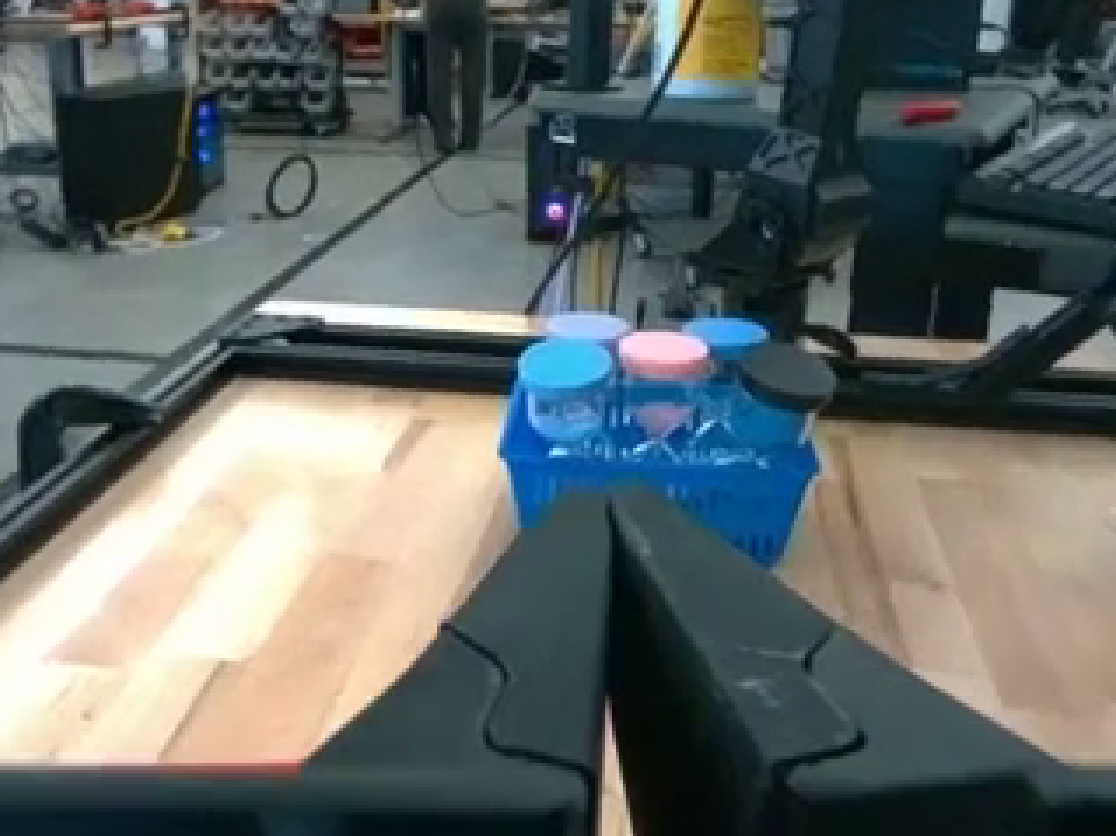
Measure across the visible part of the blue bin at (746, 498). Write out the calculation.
Real size ≈ 14.2 cm
Edge pixels: (501, 457), (798, 509)
Size in pixels = √((798 − 501)² + (509 − 457)²) = 302 px
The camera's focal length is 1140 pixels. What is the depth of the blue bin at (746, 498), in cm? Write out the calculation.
Distance from the camera = focal length × real size / size in pixels = 1140 × 14.2 / 302 = 53.6 cm
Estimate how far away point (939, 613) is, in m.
0.515
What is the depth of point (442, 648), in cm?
7.0
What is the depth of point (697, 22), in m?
1.084
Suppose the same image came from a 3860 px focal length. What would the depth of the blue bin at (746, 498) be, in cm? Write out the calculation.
Distance from the camera = focal length × real size / size in pixels = 3860 × 14.2 / 302 = 181.5 cm
